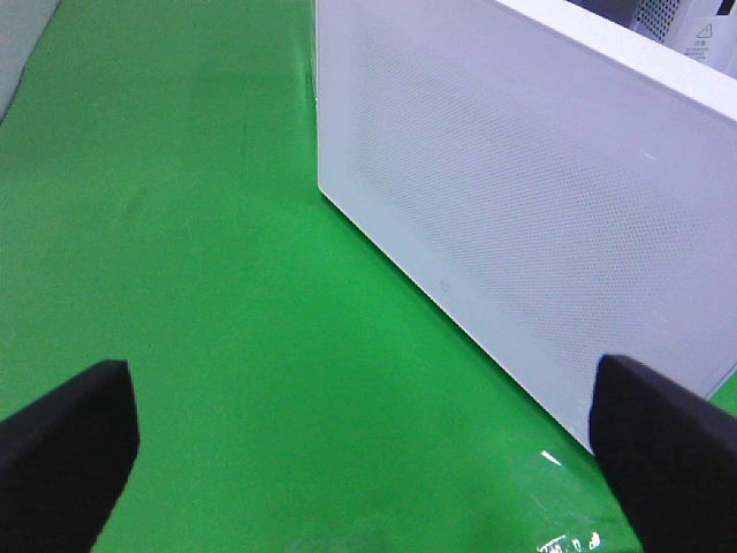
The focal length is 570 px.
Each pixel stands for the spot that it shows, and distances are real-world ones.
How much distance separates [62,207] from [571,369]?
17.70 inches

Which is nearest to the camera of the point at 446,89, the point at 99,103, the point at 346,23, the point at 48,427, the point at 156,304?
the point at 48,427

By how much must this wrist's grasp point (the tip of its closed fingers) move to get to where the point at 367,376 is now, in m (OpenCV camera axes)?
(0.001, 0.059, 0.293)

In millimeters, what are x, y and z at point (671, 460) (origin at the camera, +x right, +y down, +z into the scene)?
(50, 35, 95)

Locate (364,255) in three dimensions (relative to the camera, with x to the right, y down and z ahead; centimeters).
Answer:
(-0.2, 0.3, 49.1)

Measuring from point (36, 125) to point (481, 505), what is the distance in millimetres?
564

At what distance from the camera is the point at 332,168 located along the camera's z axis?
0.488 m

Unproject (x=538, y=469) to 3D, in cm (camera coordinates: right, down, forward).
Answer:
(11.2, 14.2, 37.2)

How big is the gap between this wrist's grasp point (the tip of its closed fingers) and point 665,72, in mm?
197

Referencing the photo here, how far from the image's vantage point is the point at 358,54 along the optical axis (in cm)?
38.5

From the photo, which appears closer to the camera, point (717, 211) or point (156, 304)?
point (717, 211)

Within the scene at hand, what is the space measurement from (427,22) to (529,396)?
260 millimetres

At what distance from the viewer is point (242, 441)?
14.96 inches

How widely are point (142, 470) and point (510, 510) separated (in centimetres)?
23.4

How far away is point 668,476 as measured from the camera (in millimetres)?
96

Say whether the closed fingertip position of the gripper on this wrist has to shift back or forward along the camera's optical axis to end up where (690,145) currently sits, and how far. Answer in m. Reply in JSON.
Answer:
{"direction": "forward", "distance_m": 0.110}

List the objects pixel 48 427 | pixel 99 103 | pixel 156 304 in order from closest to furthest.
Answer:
pixel 48 427 < pixel 156 304 < pixel 99 103

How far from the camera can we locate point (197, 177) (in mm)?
551

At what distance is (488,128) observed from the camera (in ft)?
1.040

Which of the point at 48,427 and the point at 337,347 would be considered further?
the point at 337,347

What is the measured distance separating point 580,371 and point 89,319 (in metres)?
0.357

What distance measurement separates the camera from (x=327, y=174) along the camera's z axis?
499 millimetres

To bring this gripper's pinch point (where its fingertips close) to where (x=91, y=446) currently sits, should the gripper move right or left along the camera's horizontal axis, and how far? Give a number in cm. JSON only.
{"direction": "left", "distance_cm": 4.9}

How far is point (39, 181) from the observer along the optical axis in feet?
1.780

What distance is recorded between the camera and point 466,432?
0.388 m

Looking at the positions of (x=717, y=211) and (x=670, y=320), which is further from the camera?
(x=670, y=320)

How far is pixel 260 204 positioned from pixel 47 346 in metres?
0.207
